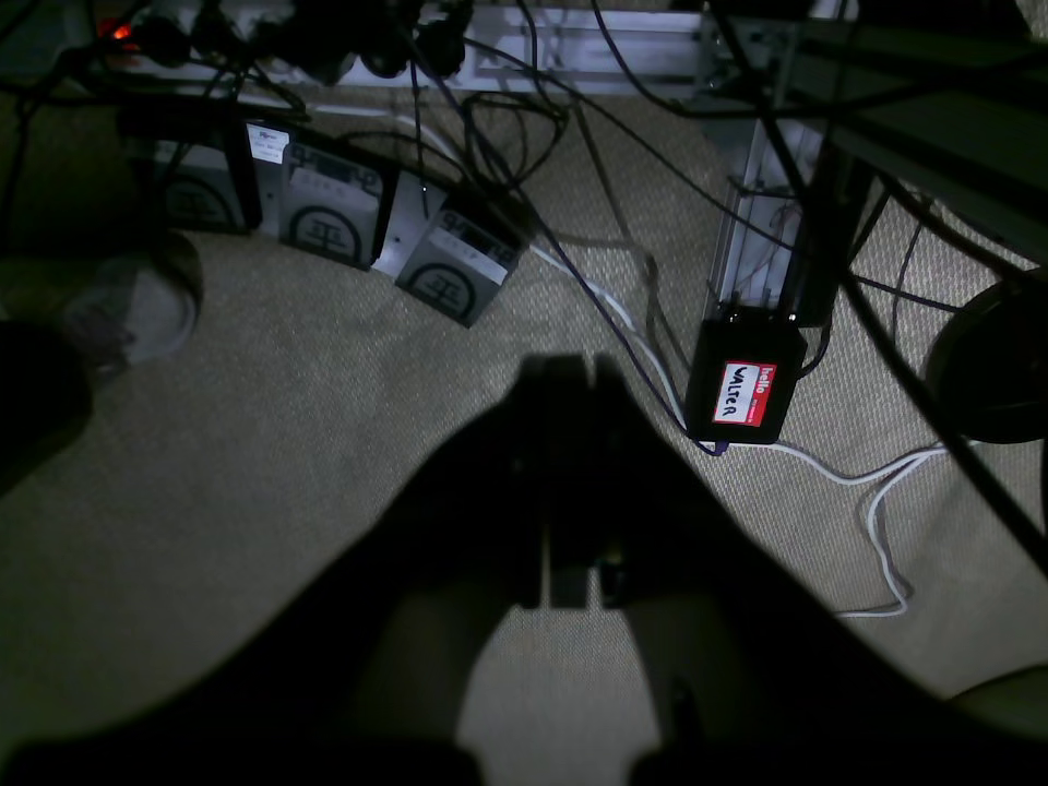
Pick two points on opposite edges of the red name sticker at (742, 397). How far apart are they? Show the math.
Physical size ≈ 6.7 cm
Endpoints: (737, 423), (751, 362)
Size in the image = sqrt((751 - 737)^2 + (423 - 362)^2) = 63 px
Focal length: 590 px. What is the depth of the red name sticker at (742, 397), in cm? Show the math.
Depth = focal length * physical size / size in the image = 590 * 6.7 / 63 = 62.7 cm
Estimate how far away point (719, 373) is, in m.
0.60
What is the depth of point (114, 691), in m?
1.06
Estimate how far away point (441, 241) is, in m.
0.59
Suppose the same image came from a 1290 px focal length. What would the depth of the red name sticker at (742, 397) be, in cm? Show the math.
Depth = focal length * physical size / size in the image = 1290 * 6.7 / 63 = 137.2 cm
